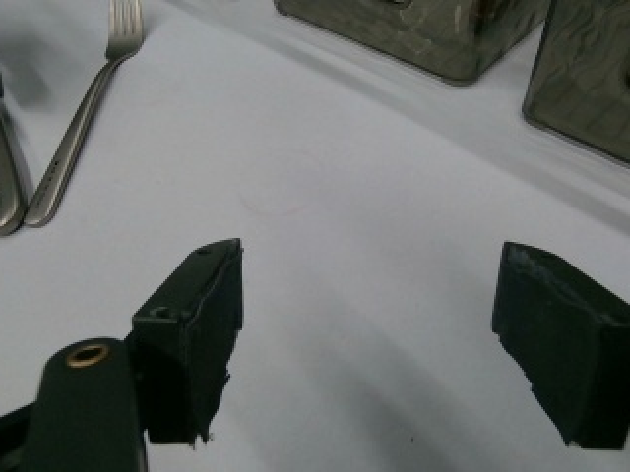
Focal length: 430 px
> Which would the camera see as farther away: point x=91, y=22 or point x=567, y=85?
Point x=91, y=22
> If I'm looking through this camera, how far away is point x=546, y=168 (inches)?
6.7 inches
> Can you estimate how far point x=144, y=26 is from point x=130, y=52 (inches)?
1.4 inches
